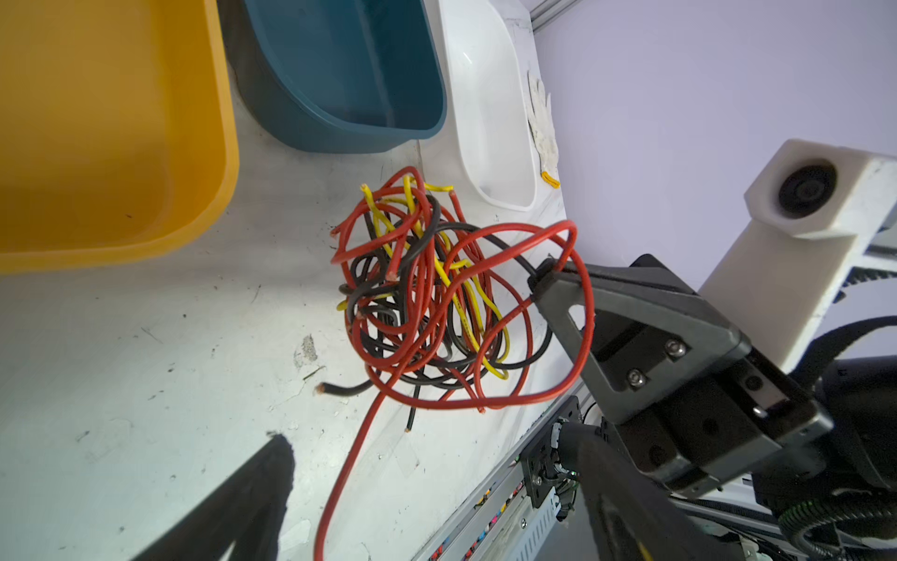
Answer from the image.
To line up with the teal bin seen at 334,65, the gripper should sidestep left.
The teal bin seen at 334,65 sits, compared with the yellow bin seen at 119,160, to the right in the photo.
Pushing the yellow bin seen at 119,160 to the teal bin seen at 334,65 moves it, in depth from the camera, farther
the on-screen vertical direction for getting the yellow bin seen at 119,160 to the teal bin seen at 334,65 is up
